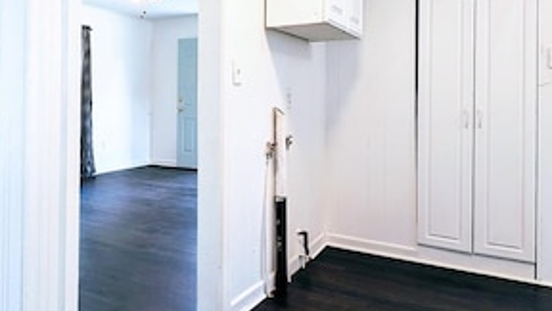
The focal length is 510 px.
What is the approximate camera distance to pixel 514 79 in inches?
134

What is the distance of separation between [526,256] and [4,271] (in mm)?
3051

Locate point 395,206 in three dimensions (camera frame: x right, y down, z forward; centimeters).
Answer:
(75, 32, 374)

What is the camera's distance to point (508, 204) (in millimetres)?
3499

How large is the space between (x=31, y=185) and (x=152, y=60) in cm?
653

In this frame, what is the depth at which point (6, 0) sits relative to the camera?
129cm

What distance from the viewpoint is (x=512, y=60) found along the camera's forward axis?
3.39 meters

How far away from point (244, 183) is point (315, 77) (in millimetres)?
1263

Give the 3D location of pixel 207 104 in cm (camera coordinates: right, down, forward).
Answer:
(-33, -24, 237)

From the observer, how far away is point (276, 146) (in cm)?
289

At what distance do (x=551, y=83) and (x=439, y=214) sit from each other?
39.5 inches

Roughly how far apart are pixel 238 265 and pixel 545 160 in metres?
1.95

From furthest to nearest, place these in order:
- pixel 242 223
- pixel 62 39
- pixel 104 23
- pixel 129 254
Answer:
pixel 104 23 → pixel 129 254 → pixel 242 223 → pixel 62 39

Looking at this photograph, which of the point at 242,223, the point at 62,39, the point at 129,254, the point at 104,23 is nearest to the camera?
the point at 62,39

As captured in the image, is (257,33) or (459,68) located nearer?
(257,33)

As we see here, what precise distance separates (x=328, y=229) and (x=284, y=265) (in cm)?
102

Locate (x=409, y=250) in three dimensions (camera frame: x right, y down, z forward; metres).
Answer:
(0.81, 0.60, 3.73)

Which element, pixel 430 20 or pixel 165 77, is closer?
pixel 430 20

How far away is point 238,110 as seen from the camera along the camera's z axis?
2475 millimetres

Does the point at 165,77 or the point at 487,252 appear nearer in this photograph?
the point at 487,252

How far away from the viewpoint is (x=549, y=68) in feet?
10.9

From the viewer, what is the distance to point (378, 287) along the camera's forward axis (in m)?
3.17

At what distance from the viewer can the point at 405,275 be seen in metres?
3.41
